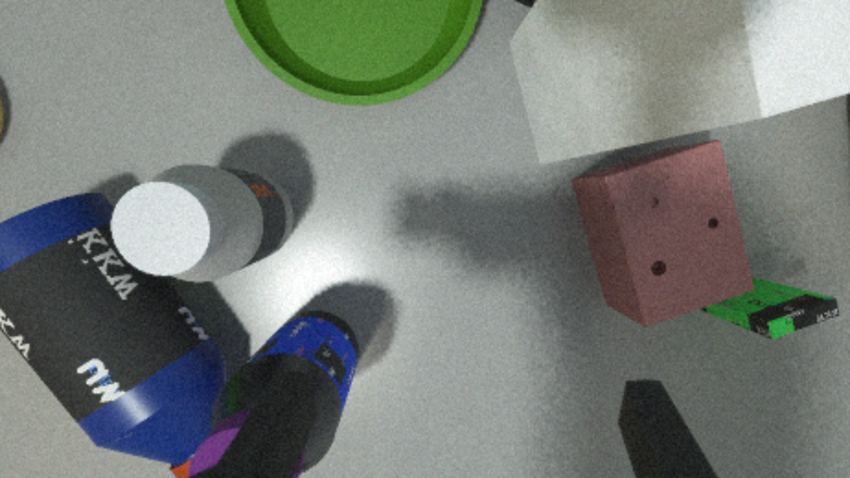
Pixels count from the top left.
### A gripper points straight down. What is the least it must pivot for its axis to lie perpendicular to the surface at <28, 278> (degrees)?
10

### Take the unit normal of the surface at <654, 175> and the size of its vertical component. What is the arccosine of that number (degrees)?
0

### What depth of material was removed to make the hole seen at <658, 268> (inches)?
0.3

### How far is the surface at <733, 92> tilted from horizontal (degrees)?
90

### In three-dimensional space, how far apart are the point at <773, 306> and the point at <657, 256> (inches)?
2.5

